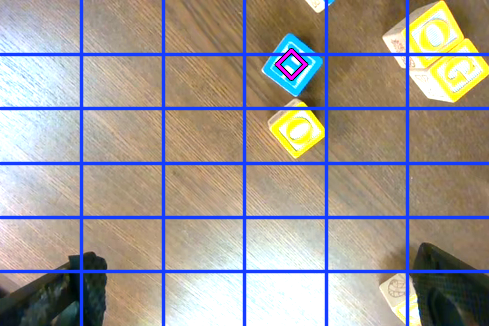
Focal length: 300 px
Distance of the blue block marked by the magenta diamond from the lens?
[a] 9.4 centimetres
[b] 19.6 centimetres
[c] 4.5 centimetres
b
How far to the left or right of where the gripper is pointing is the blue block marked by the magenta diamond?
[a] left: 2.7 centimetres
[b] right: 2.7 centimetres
b
